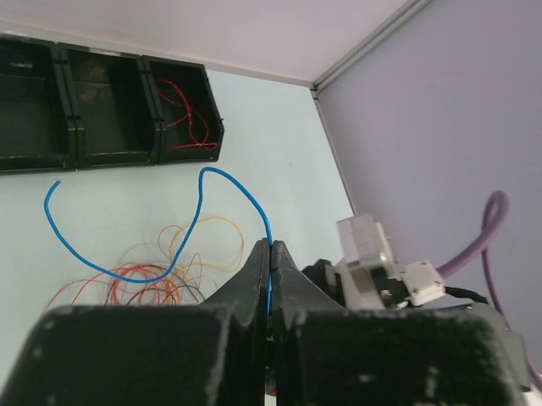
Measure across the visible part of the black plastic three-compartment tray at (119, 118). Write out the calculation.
Physical span ≈ 18.1 cm
Opposite edges: (111, 52), (111, 165)
Apparent span = 165 − 52 = 113 px
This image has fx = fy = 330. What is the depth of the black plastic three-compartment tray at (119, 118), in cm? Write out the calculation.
Distance = focal length × physical span / apparent span = 330 × 18.1 / 113 = 52.9 cm
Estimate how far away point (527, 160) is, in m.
0.662
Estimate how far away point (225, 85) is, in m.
0.767
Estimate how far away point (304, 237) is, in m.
0.756
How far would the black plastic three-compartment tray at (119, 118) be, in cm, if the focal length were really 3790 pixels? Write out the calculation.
Distance = focal length × physical span / apparent span = 3790 × 18.1 / 113 = 607.1 cm
